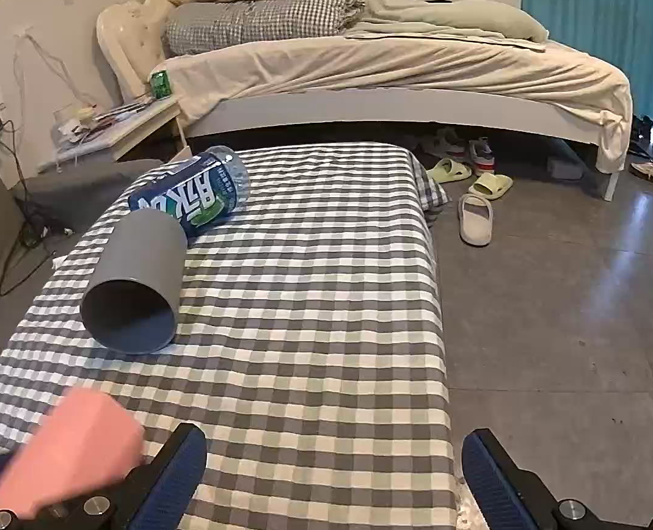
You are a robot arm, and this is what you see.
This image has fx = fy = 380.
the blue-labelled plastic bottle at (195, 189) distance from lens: 13.0 inches
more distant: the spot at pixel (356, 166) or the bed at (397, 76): The bed at (397, 76)
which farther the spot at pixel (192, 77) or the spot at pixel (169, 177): The spot at pixel (192, 77)
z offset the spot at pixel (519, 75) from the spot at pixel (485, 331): 10.7 inches
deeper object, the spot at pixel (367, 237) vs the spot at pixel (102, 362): The spot at pixel (367, 237)
